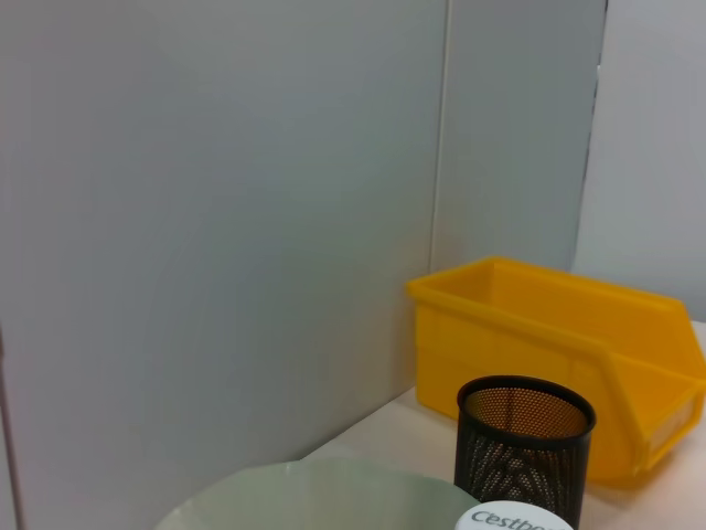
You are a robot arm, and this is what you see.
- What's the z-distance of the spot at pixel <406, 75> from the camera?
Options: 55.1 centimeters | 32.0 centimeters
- 55.1 centimeters
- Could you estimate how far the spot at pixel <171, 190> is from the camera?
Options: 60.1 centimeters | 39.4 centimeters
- 39.4 centimeters
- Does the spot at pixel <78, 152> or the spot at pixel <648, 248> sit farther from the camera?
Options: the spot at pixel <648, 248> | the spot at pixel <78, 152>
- the spot at pixel <648, 248>
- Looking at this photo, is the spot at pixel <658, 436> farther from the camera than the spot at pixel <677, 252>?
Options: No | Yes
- No
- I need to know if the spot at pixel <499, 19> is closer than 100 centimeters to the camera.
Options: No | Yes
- Yes
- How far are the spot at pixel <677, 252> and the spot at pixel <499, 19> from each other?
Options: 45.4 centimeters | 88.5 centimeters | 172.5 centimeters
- 45.4 centimeters
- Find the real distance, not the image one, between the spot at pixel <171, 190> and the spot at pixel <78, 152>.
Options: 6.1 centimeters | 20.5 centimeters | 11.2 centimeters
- 6.1 centimeters
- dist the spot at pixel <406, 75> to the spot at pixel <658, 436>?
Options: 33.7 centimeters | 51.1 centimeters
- 33.7 centimeters
